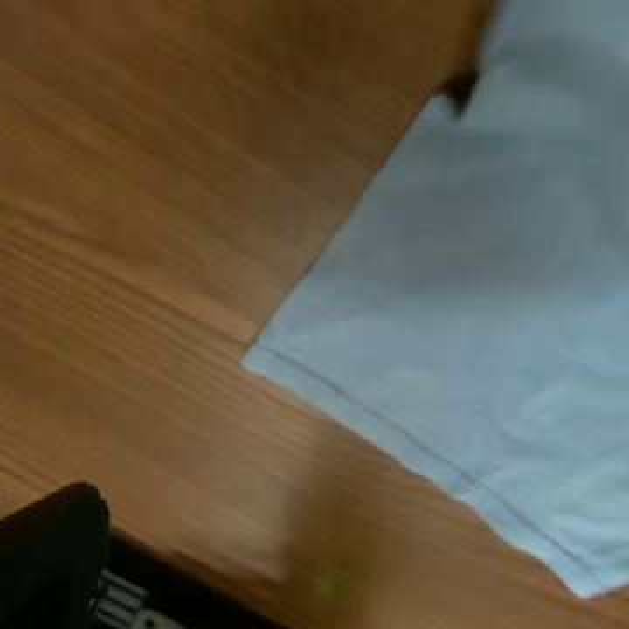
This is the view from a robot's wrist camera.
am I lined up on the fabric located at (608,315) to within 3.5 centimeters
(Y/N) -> N
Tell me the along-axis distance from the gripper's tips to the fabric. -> roughly 10.6 centimeters
